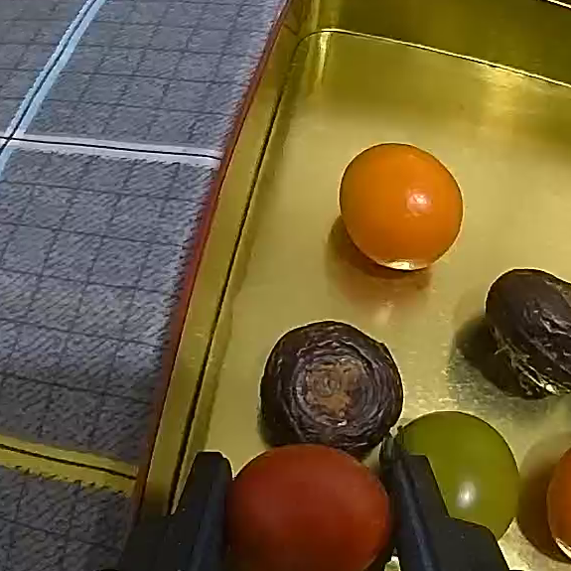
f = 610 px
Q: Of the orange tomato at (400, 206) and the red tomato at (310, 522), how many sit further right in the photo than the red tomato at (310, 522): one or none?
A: one
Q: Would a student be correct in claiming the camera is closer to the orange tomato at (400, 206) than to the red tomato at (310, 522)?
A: no
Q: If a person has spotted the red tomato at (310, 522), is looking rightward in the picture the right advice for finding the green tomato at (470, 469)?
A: yes
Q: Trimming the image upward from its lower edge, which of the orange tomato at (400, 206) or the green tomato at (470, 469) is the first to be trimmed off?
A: the green tomato
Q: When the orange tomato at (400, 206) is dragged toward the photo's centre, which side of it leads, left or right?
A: left
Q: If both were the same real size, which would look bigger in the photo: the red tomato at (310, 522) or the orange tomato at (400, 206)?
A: the red tomato
